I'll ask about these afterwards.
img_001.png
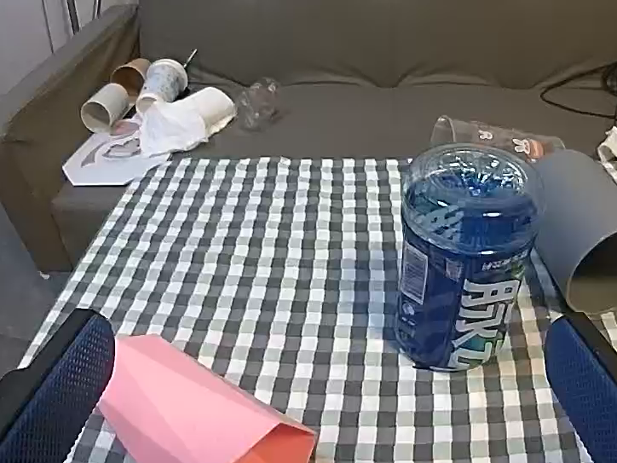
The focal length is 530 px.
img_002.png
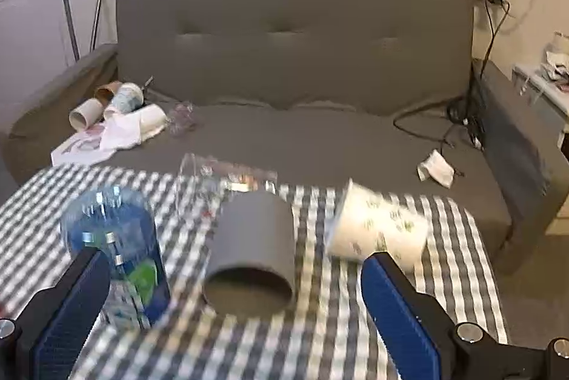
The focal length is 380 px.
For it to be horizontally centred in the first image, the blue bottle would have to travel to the left.
